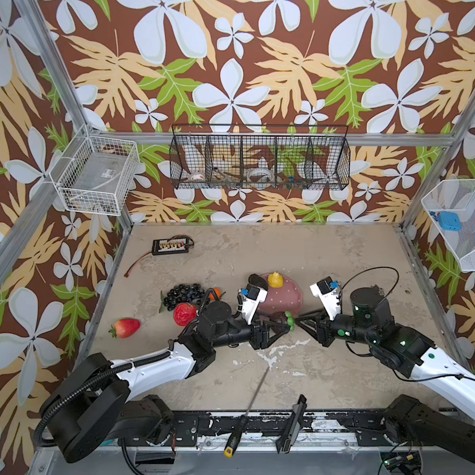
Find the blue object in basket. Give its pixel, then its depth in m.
(449, 221), 0.875 m
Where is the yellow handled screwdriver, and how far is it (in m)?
(234, 439), 0.723 m
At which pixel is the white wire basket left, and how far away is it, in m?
(94, 174), 0.863 m
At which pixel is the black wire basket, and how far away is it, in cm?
(208, 157), 98.4 cm
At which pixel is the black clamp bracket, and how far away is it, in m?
(283, 445), 0.716 m
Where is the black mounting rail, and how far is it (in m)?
(316, 428), 0.765 m
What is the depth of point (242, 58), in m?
0.777
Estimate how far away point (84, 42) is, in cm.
75.1
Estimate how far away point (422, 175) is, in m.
1.082
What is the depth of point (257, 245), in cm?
116.1
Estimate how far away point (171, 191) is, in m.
1.131
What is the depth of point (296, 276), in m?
1.061
